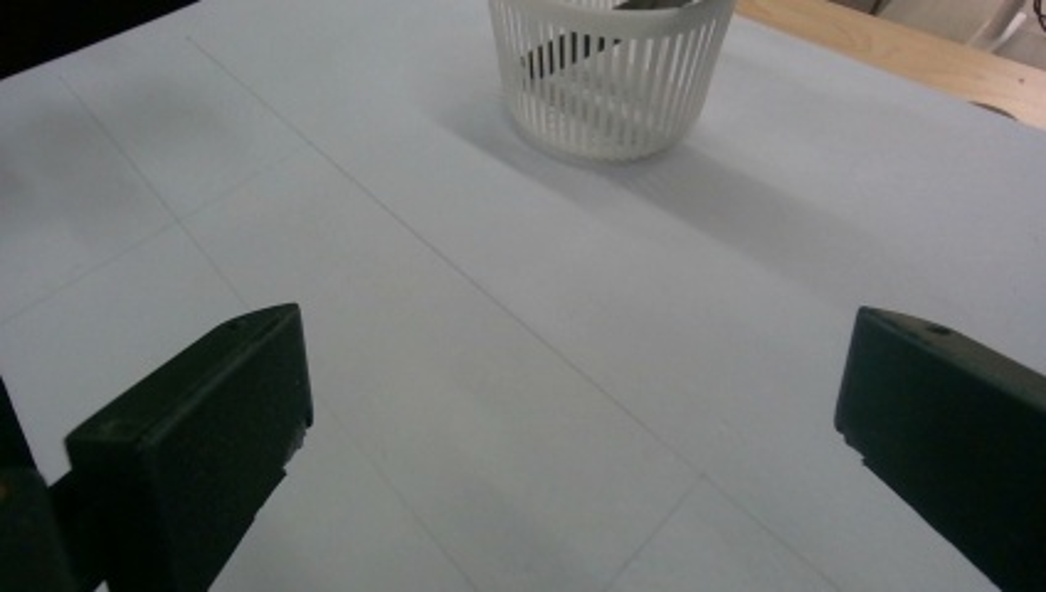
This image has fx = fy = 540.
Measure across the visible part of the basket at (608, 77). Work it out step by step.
Real size: about 11.7 cm
Edges: (502, 81), (709, 81)
Size in the image = 709 - 502 = 207 px
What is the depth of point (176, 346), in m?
0.267
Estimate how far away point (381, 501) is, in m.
0.218
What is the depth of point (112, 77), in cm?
41.1
